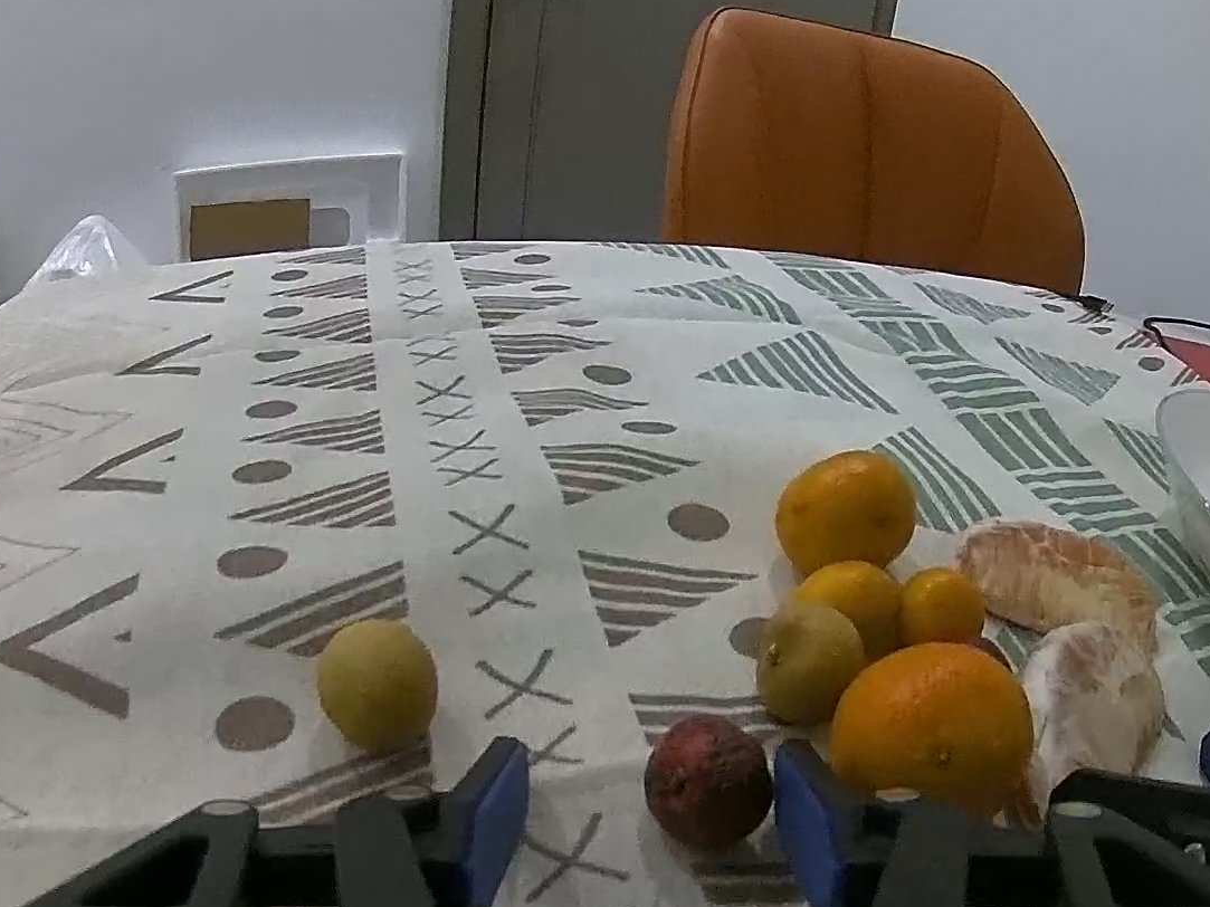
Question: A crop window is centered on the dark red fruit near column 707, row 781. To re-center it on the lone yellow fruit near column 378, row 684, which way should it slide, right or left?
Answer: left

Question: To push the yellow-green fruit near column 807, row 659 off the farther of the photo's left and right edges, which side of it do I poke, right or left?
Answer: right

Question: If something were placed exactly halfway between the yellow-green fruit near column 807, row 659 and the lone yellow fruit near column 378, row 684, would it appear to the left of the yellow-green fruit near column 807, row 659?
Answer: yes

